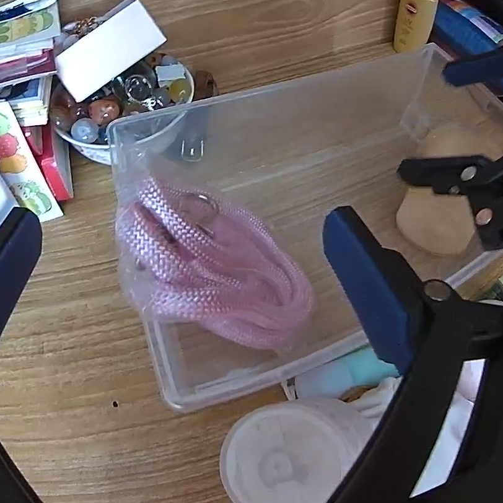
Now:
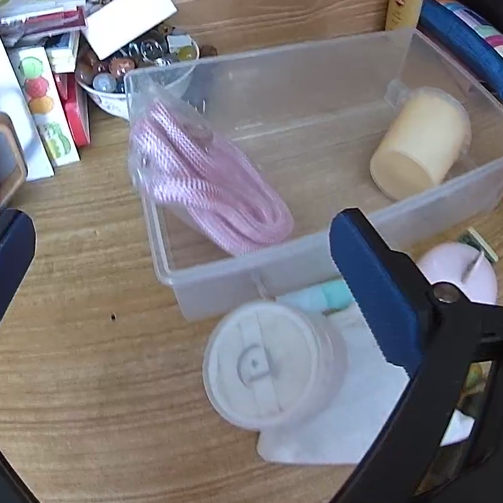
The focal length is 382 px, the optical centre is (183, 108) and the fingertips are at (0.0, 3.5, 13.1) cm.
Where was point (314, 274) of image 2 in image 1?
[337, 350]
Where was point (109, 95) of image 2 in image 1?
[92, 146]
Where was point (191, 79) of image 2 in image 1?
[185, 121]
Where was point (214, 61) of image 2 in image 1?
[210, 102]
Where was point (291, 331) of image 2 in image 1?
[316, 438]
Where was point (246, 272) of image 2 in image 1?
[265, 379]
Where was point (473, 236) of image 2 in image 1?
[502, 284]
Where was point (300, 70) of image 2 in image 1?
[308, 101]
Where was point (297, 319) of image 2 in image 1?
[322, 423]
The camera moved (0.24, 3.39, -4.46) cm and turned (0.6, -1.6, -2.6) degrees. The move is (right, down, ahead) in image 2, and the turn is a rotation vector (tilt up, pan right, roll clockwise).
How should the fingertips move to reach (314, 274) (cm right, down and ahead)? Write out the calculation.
Same point in image 1: (337, 350)
Lens distortion: too large to triangulate
Depth: about 19.3 cm
Right of the camera: about 7.4 cm
Down from the camera: about 9.5 cm
Offset = (right, down, depth) - fingertips = (7.4, 9.5, 19.3) - (0.0, 3.5, 13.1) = (7.4, 6.0, 6.2) cm
Would closing now pinch that exact spot? no
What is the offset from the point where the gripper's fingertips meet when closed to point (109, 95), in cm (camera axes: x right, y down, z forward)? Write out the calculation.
Same point in image 1: (92, 146)
Lens distortion: small
Without the rotation = (92, 146) rotated by (-0.6, 1.6, 2.6) degrees = (101, 146)
Parallax in y = 146 - 95 = 51 px
Pixels from centre = 146 - 108 = 38 px
Depth = (focal length * move down - pixels from centre * move ahead) / parallax = (382 * 3.39 - 38 * (-4.46)) / 51 = (1294.98 - (-169.48)) / 51 = 1464.46 / 51 = 28.7 cm
Right of the camera = (x - centre x) * depth / focal length = (109 - 183) * 28.7 / 382 = -5.6 cm
Down from the camera = (y - centre y) * depth / focal length = (95 - 108) * 28.7 / 382 = -1.0 cm
Offset = (right, down, depth) - fingertips = (-5.6, -1.0, 28.7) - (0.0, 3.5, 13.1) = (-5.6, -4.5, 15.6) cm
Would closing now pinch that exact spot? no
